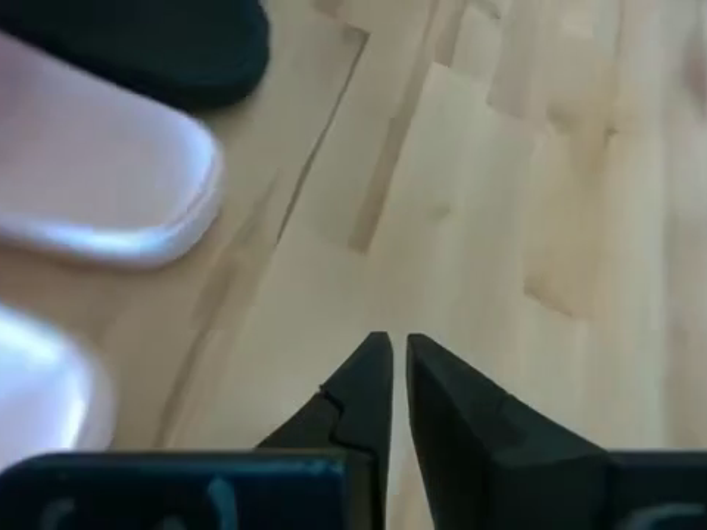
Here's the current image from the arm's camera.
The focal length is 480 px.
Looking at this photo, would you say the point at column 68, row 150 is nearer to the camera than the point at column 246, row 209? yes
How far back from the lens is the point at column 190, row 278 in cm? Digits only. 21.1
Work out how far the point at column 68, row 150 is from the point at column 190, row 278. (Unit: cm) Digits only. 7.1
